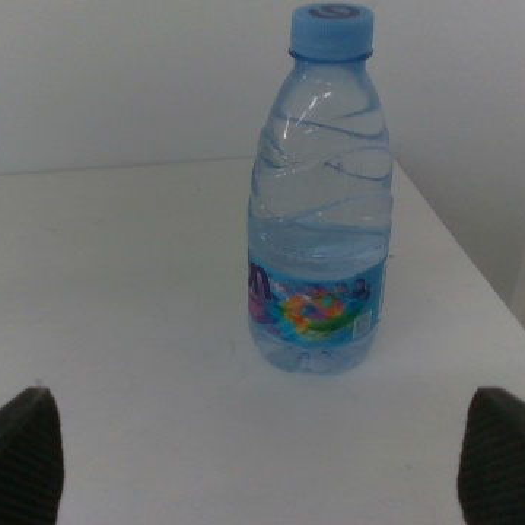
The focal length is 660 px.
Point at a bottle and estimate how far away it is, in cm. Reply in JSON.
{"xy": [321, 172], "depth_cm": 26.1}
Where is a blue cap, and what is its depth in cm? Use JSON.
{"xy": [331, 26], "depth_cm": 23.2}
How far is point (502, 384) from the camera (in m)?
0.325
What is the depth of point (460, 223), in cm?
60.3
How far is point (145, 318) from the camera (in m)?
0.371
